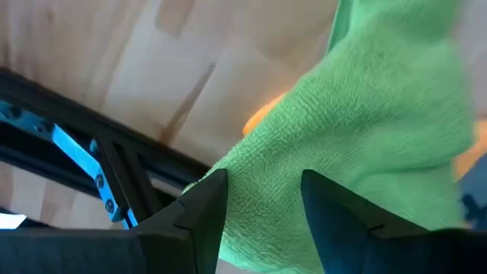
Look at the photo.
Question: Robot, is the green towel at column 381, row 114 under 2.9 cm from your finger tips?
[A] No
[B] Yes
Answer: A

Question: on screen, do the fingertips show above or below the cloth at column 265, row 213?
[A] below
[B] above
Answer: B

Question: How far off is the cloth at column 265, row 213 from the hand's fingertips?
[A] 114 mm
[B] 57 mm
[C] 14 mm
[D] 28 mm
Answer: C

